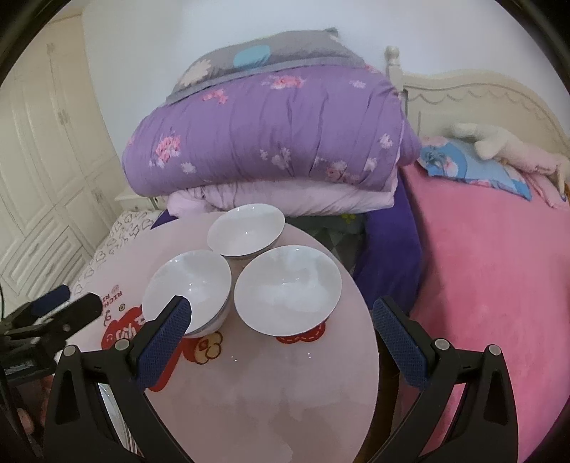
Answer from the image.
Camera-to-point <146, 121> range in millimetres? 653
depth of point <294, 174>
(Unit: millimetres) 568
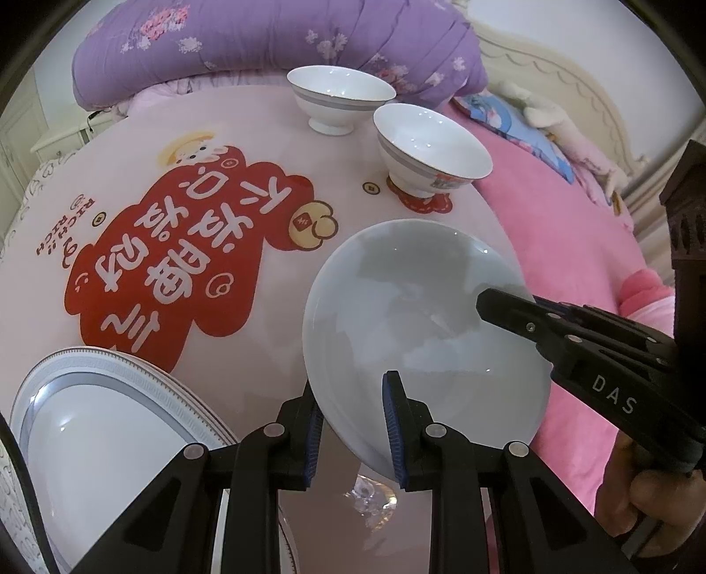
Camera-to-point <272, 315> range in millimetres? 201
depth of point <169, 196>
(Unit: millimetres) 221
